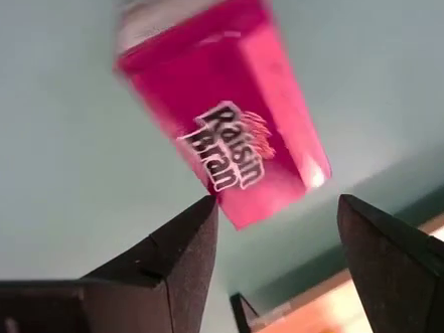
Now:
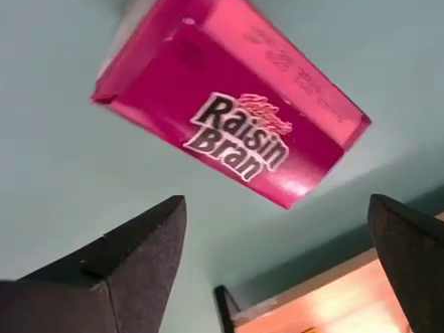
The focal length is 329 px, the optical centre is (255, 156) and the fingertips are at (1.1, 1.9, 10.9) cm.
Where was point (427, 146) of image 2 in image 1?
[427, 146]
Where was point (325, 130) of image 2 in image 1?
[297, 163]
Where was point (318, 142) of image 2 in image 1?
[290, 173]
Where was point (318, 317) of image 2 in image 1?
[333, 319]
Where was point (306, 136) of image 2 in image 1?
[282, 166]
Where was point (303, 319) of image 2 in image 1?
[318, 322]
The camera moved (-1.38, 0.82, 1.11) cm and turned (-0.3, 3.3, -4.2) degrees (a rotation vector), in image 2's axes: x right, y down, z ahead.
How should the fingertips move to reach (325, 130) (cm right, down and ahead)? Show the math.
Match in image 1: (297, 163)
Lens distortion: small
Corrected for the turn = (297, 163) rotated by (0.3, -3.3, 4.2) degrees = (277, 164)
Parallax in x = 277 - 325 = -48 px
Pixels from centre = 277 - 255 = 22 px
Depth = (focal length × move right - pixels from centre × move ahead) / parallax = (329 × (-1.38) - 22 × 1.11) / (-48) = (-454.02 - 24.42) / (-48) = -478.44 / (-48) = 10.0 cm
Right of the camera = (x - centre x) × depth / focal length = (325 - 255) × 10.0 / 329 = 2.1 cm
Down from the camera = (y - centre y) × depth / focal length = (130 - 156) × 10.0 / 329 = -0.8 cm
From the fingertips = (right, down, depth) - fingertips = (2.1, -0.8, 10.0) - (1.1, 1.9, 10.9) = (1.0, -2.7, -0.9) cm
If I closed now, would that point be between the fingertips? no
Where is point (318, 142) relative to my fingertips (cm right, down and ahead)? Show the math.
Match in image 1: (290, 173)
Lens distortion: small
Corrected for the turn = (290, 173) rotated by (0.3, -3.3, 4.2) degrees = (270, 173)
Parallax in x = 270 - 318 = -48 px
Pixels from centre = 270 - 255 = 15 px
Depth = (focal length × move right - pixels from centre × move ahead) / parallax = (329 × (-1.38) - 15 × 1.11) / (-48) = (-454.02 - 16.65) / (-48) = -470.67 / (-48) = 9.8 cm
Right of the camera = (x - centre x) × depth / focal length = (318 - 255) × 9.8 / 329 = 1.9 cm
Down from the camera = (y - centre y) × depth / focal length = (142 - 156) × 9.8 / 329 = -0.4 cm
From the fingertips = (right, down, depth) - fingertips = (1.9, -0.4, 9.8) - (1.1, 1.9, 10.9) = (0.8, -2.3, -1.1) cm
If I closed now, would that point be between the fingertips? no
